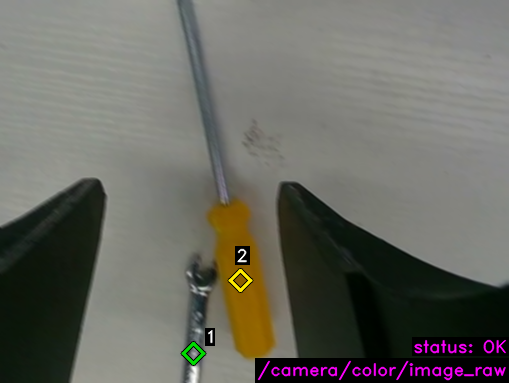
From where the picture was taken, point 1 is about 21.7 centimetres away.
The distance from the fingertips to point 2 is 6.3 centimetres.
